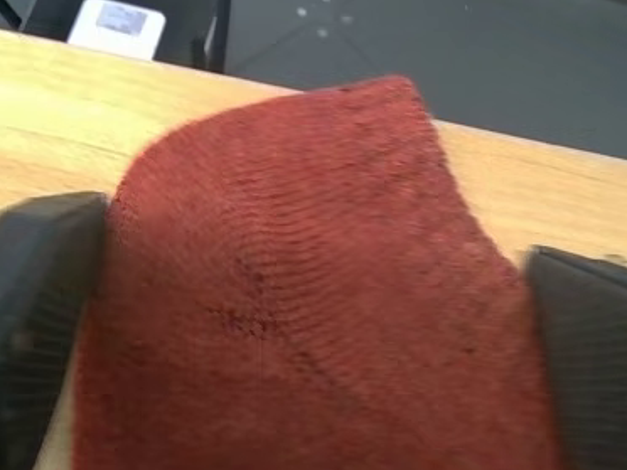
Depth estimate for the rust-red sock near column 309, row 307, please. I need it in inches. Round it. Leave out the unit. 4
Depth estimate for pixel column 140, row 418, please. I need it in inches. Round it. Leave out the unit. 4
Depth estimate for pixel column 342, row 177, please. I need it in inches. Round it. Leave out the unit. 4
